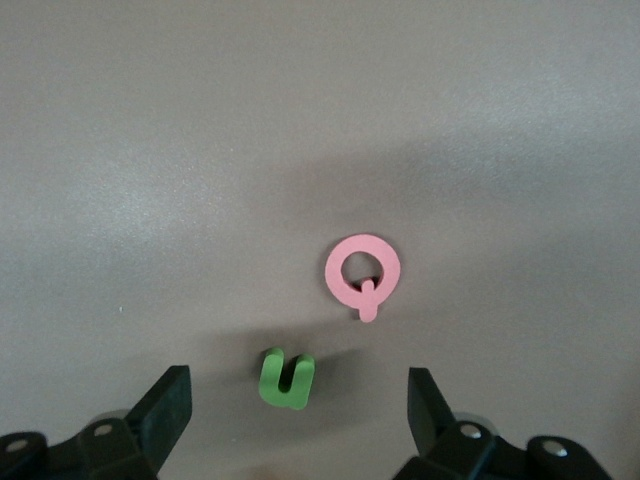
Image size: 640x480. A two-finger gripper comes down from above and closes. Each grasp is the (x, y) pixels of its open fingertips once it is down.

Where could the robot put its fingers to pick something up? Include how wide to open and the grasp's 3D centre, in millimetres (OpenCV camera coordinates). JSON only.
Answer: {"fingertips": [[238, 366], [334, 385]], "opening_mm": 46, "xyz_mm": [-17, 62, 180]}

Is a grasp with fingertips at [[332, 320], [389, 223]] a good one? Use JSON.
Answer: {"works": true}

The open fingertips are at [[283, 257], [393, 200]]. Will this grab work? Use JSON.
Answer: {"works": false, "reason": "slips"}

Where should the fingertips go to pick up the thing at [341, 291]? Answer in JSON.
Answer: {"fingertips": [[308, 300], [415, 240]]}

